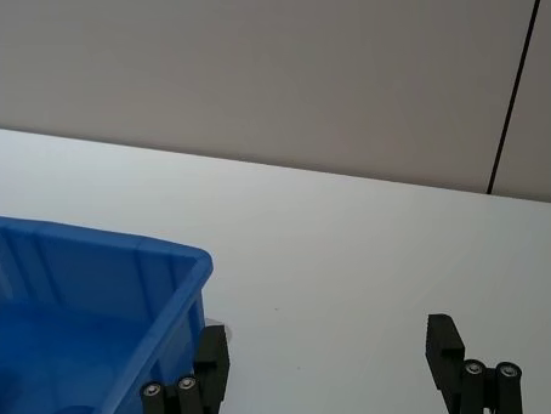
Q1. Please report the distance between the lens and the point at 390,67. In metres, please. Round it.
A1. 0.46 metres

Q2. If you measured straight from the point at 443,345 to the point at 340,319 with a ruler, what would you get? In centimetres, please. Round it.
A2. 21 centimetres

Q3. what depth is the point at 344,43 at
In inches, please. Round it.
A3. 18 inches

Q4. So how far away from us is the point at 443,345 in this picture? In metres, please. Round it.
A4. 0.15 metres

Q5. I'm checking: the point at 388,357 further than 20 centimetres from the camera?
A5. yes

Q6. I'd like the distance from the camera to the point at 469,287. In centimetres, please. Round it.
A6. 38 centimetres

